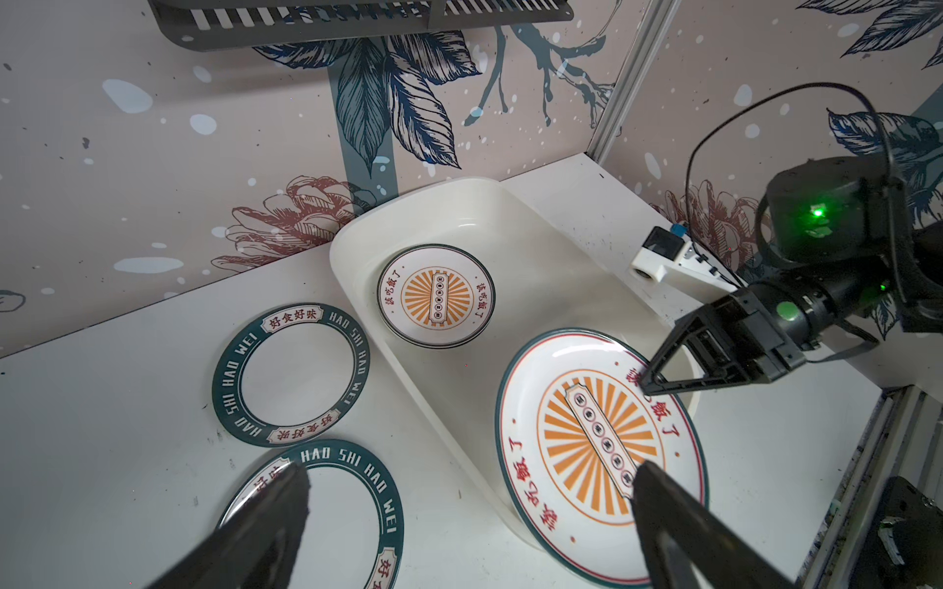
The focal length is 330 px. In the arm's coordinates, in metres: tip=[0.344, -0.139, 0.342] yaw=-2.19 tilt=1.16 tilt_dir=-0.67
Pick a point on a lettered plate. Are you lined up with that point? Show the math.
Lettered plate: pixel (577, 422)
Going straight down, the gripper lands at: (427, 555)
Gap right in the image: about 0.116 m
Gap up in the image: about 0.075 m
Image right, in the arm's axes = (cos(yaw), sin(yaw)) = (cos(-2.19), sin(-2.19)) = (-0.580, -0.814)
Image up, in the arm's axes = (-sin(yaw), cos(yaw)) = (0.814, -0.580)
Move = gap right * image right + gap up * image up = 0.116 * (-0.580, -0.814) + 0.075 * (0.814, -0.580) = (-0.006, -0.138) m
New position = tip + move = (0.344, -0.139) + (-0.006, -0.138) = (0.338, -0.277) m
Distance to move = sqrt((-0.006)^2 + (-0.138)^2) = 0.138 m
Lined up (within 0.02 m)? 0.138 >= 0.02, so no
